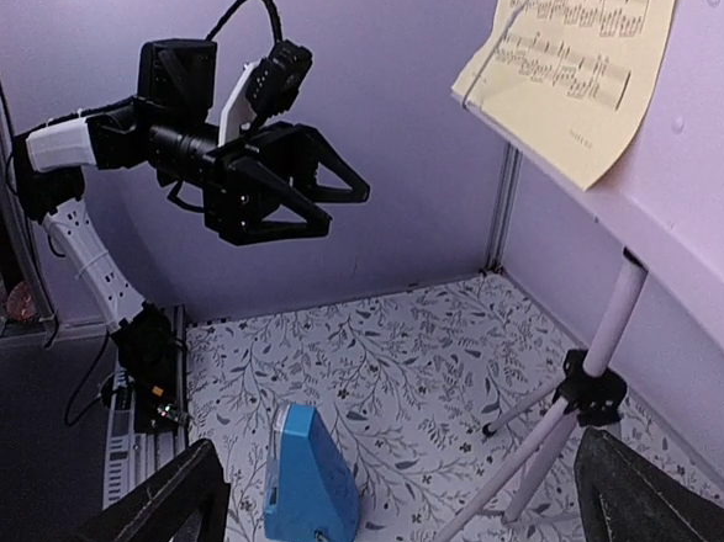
If you stood in front of the camera looking at it, would the stand located at x=590, y=393 be on your left?

yes

For someone standing behind the camera and looking the same way, is the tripod leg located at x=535, y=473 to their left or right?

right

